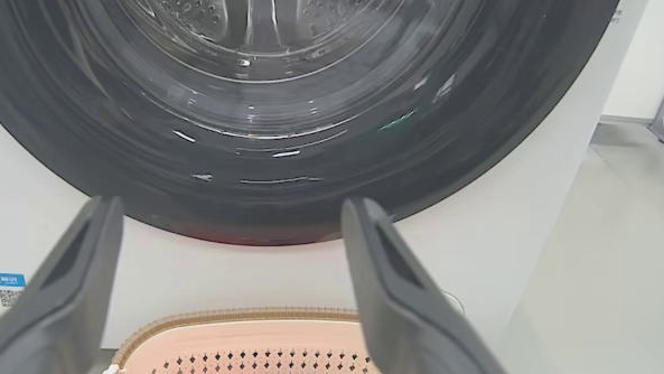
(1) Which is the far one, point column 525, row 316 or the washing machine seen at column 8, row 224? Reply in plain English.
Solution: Point column 525, row 316 sits farther back.
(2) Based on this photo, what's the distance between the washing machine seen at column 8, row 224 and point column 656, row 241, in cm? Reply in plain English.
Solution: Around 93 cm.
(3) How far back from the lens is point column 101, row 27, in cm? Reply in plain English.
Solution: 39 cm, roughly.
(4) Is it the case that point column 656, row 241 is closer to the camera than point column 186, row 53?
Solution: nope
